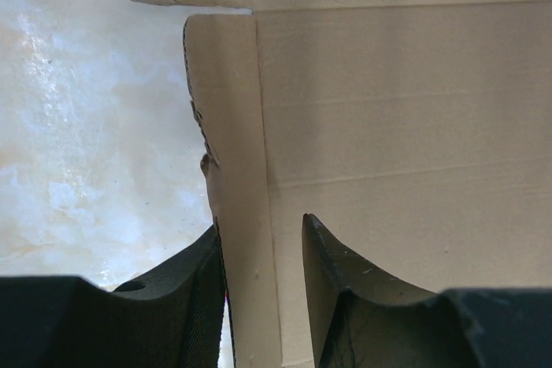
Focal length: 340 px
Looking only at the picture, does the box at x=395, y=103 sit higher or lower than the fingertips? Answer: higher
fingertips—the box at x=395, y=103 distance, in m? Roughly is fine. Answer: 0.09 m
